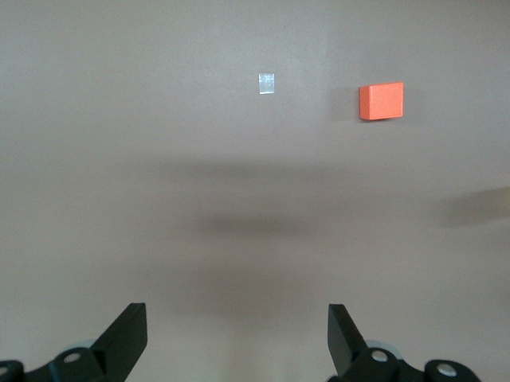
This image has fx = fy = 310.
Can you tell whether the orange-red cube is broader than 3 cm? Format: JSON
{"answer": true}
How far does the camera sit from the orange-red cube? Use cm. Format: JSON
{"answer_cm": 45.0}
